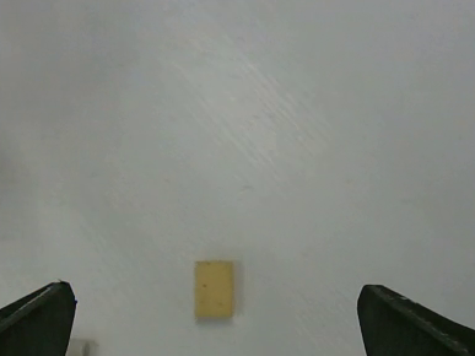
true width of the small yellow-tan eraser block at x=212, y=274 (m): 0.022
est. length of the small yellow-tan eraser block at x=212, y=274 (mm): 33
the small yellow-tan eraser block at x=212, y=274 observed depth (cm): 27.9
